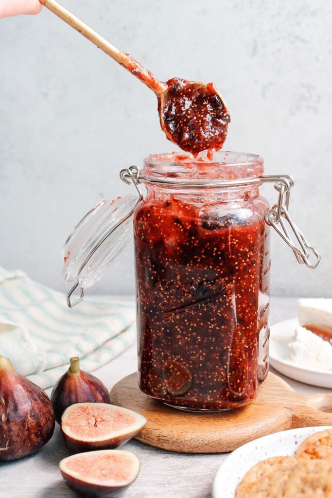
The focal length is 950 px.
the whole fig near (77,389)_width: 4 centimeters
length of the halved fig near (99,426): 5 centimeters
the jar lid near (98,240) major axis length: 9 centimeters
